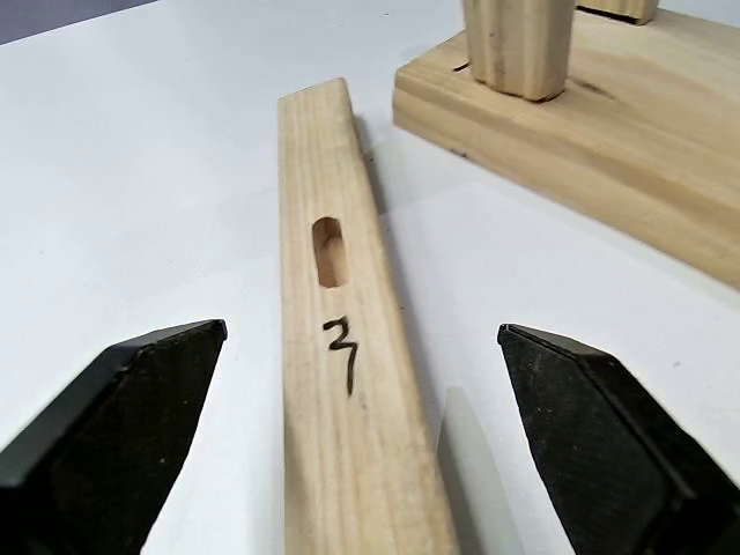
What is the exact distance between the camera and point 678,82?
0.481ft

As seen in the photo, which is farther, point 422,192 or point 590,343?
point 422,192

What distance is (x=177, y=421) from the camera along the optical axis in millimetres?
75

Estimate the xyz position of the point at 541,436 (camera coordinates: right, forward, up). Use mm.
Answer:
(37, 77, -29)

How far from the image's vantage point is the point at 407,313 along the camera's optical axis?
0.129 metres

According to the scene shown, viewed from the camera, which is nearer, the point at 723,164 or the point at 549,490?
the point at 549,490

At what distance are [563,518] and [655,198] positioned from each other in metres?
0.116

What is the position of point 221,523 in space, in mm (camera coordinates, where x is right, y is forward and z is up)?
(-41, 98, -61)

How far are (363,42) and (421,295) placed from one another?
20.7 centimetres

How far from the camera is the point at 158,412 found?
70 millimetres

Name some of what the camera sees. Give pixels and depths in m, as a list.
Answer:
- loose leg (346, 439): 0.087 m

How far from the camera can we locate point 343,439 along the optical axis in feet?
0.286

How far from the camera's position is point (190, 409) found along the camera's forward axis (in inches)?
3.15

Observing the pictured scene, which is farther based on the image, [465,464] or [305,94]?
[305,94]

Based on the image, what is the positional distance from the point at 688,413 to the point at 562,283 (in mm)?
52

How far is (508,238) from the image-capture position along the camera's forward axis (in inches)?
5.62

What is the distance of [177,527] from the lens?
0.319ft

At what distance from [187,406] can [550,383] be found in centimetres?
8.0
